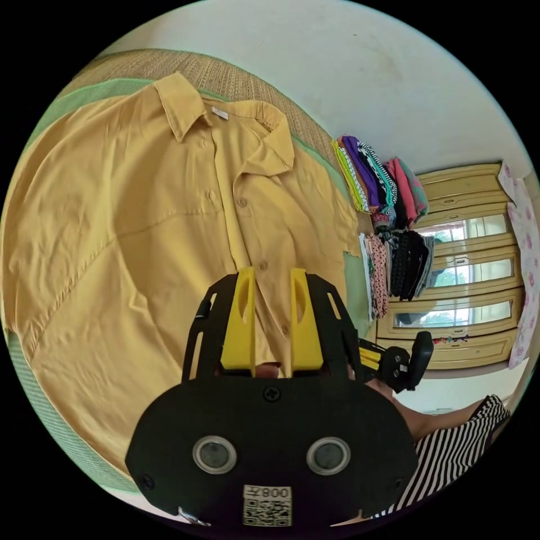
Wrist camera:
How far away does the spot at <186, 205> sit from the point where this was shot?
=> about 13.2 cm
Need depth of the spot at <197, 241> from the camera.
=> about 13.9 cm
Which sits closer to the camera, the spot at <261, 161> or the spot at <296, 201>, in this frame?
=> the spot at <261, 161>
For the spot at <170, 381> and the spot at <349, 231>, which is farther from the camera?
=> the spot at <349, 231>
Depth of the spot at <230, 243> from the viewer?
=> about 16.3 cm
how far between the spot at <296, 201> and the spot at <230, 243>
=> about 14.0 cm
